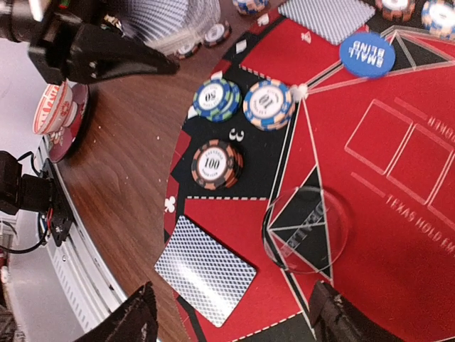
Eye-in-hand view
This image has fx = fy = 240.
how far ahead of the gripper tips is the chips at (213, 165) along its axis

Measured along the approach axis, the fingertips are short of the chips at (213, 165) by 0.115 m.

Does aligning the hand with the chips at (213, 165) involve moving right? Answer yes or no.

no

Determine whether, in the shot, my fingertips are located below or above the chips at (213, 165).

The fingertips appear below the chips at (213, 165) in the shot.

